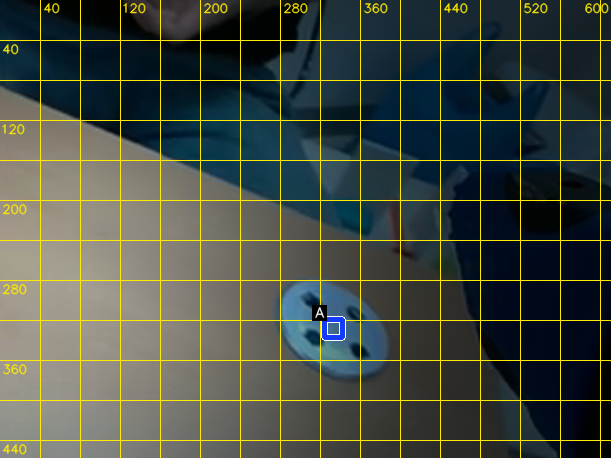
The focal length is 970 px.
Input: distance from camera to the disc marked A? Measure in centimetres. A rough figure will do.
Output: Around 60 centimeters
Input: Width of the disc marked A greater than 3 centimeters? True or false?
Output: True
